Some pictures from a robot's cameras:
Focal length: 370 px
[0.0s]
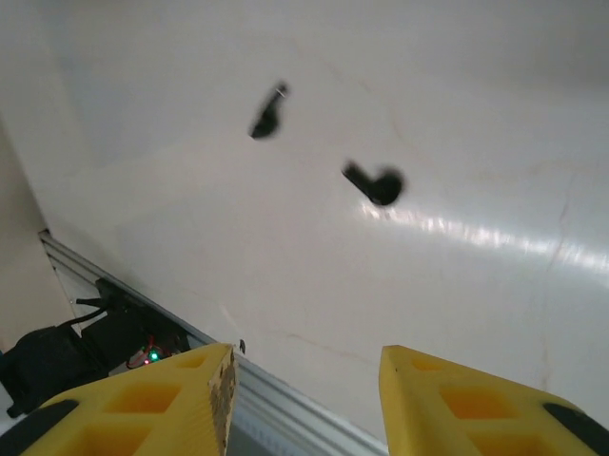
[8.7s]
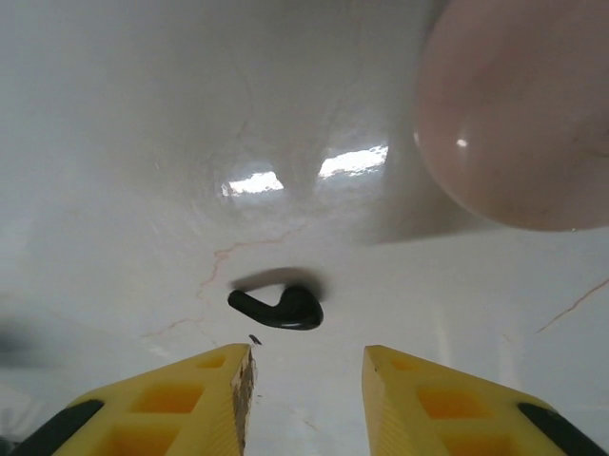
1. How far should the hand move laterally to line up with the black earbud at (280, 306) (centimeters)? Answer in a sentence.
Measured left/right from the fingertips, the black earbud at (280, 306) sits 0.8 centimetres to the left.
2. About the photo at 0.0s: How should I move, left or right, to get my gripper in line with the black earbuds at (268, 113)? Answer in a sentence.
Measured against the claw, the black earbuds at (268, 113) lies left.
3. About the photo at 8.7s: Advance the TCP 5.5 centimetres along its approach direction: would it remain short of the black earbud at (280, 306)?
No.
